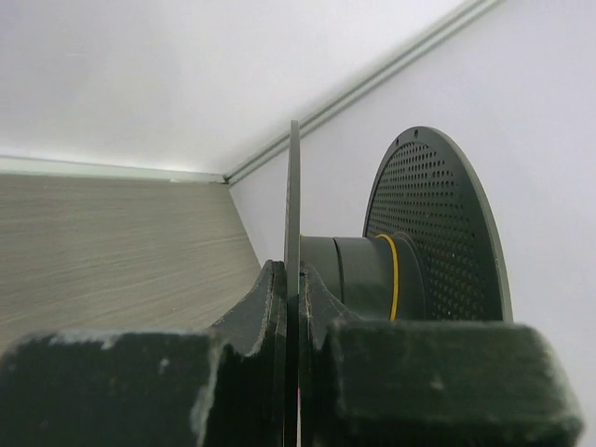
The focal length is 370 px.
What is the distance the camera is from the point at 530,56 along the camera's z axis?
26.58 inches

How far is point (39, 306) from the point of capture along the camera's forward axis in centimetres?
47.8

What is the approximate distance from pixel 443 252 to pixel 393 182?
0.069 m

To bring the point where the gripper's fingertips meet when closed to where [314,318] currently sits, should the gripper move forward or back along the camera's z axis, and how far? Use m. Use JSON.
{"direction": "back", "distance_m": 0.061}

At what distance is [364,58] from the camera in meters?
0.732

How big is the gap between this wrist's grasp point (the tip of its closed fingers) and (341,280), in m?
0.031

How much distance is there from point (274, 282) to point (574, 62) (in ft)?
2.594

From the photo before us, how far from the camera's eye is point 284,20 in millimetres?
533

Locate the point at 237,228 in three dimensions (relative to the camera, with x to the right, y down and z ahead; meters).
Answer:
(-0.152, 0.008, 0.900)

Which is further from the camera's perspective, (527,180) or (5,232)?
(527,180)

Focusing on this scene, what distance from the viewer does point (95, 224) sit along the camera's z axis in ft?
1.954

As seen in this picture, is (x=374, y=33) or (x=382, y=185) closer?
(x=382, y=185)

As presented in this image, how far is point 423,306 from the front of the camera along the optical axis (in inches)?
6.19

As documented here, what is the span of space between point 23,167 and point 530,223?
2.856 feet

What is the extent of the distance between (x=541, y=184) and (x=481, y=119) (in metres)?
0.167

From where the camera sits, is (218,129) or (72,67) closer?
(72,67)

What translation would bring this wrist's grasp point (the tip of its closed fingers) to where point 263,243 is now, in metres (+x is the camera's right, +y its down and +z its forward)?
(-0.089, 0.028, 0.800)

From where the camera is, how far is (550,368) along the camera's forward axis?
0.032m

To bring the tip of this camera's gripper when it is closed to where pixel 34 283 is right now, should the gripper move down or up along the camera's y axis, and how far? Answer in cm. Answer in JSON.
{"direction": "down", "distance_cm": 6.0}

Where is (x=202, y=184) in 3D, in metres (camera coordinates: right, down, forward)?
(-0.228, -0.096, 0.867)

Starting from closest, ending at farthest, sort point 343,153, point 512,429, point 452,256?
1. point 512,429
2. point 452,256
3. point 343,153

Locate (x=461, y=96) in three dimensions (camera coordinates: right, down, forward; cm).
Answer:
(32.8, -26.0, 73.2)

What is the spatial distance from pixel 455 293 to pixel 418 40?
2.470 feet

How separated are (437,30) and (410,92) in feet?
0.413

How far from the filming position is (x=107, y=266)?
1.906 ft

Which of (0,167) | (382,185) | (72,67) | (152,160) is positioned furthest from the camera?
(152,160)

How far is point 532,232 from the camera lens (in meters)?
0.685
